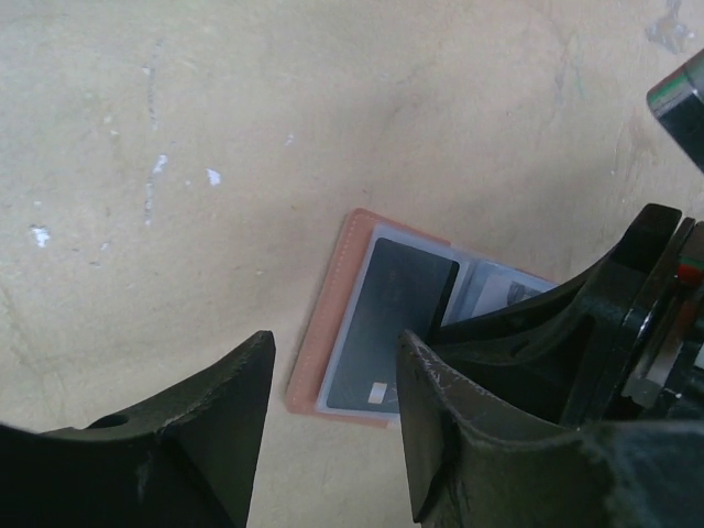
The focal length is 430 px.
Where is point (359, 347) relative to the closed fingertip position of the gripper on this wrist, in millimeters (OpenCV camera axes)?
(9, 14, 63)

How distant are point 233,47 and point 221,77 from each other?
0.044 ft

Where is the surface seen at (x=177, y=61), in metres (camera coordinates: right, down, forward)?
(-0.074, -0.085, 0.173)

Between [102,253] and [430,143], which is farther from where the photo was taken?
[430,143]

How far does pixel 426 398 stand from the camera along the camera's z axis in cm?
8.9

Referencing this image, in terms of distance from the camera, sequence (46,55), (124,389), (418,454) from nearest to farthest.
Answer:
(418,454) → (46,55) → (124,389)

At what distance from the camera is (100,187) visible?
6.78 inches

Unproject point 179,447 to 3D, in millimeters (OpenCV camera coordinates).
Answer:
(-27, 28, 65)

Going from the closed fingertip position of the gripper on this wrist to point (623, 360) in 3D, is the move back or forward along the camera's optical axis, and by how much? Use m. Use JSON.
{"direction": "back", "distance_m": 0.041}

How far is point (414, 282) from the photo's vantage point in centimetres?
21.5

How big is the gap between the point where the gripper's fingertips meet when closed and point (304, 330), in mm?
63

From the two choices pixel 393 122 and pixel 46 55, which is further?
pixel 393 122

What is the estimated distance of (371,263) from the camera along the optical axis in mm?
208

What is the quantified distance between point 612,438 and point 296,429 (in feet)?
0.661

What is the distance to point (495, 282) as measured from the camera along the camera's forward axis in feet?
0.723

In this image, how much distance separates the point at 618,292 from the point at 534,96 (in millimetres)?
153

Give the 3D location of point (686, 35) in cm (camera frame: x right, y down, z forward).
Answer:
(19.5, -13.7, 25.0)

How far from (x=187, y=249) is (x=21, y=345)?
0.076m

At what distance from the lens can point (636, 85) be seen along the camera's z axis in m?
0.245

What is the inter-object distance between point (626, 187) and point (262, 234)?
0.217m

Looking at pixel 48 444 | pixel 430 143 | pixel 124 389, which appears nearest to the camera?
pixel 48 444

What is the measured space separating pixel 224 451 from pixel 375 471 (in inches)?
6.61

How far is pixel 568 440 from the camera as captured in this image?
0.128 ft

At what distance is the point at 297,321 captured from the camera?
20.7 cm

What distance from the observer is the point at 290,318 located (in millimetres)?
205

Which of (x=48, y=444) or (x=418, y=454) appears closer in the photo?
(x=48, y=444)

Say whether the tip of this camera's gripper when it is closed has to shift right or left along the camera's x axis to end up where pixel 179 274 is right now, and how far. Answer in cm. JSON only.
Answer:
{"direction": "left", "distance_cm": 7.0}
